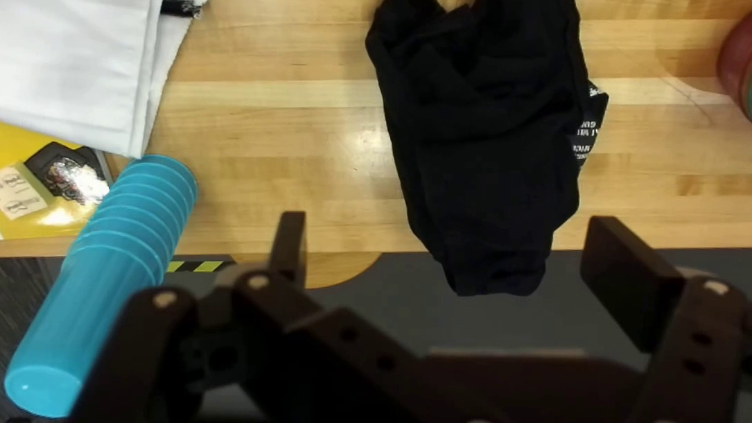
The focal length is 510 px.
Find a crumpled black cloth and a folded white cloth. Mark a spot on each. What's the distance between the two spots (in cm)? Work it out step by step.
Crumpled black cloth: at (486, 138), depth ≈ 35.7 cm
Folded white cloth: at (41, 26), depth ≈ 39.8 cm
Difference in the image plane ≈ 34.9 cm
Depth difference = 39.8 − 35.7 = 4.1 cm
Total distance = √(difference in the image plane² + depth difference²) = √(34.9² + 4.1²) = 35.1 cm
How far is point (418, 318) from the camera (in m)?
1.86
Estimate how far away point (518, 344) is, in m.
1.94
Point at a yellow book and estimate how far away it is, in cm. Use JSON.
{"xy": [29, 179], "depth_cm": 48.7}
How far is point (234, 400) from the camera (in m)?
2.25
